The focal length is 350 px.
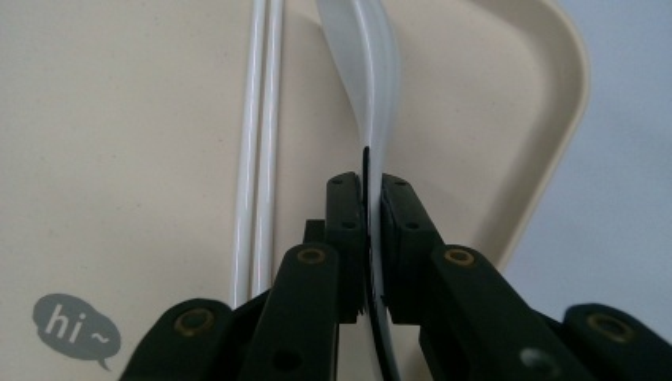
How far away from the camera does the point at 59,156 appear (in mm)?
123

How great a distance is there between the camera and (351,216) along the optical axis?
0.083 meters

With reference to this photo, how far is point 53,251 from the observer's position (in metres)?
0.120

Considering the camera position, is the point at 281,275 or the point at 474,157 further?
the point at 474,157

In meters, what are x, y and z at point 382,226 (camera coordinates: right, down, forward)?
(0.012, 0.009, 0.090)

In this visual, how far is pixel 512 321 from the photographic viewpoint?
0.177ft

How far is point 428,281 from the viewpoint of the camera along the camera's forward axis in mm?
74

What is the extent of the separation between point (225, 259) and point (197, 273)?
1.1cm

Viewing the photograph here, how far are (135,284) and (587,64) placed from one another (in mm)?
177

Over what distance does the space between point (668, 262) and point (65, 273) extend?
0.221 metres

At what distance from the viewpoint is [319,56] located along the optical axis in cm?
12.8

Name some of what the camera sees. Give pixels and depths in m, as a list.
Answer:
- white spoon (368,72): 0.098 m

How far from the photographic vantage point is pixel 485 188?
0.127 metres

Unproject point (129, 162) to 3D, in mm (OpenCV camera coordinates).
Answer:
(-74, -10, 123)

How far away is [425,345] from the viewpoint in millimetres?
76

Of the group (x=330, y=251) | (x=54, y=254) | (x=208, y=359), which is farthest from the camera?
(x=54, y=254)

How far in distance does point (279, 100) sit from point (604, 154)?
0.126m

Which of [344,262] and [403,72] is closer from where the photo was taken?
[344,262]
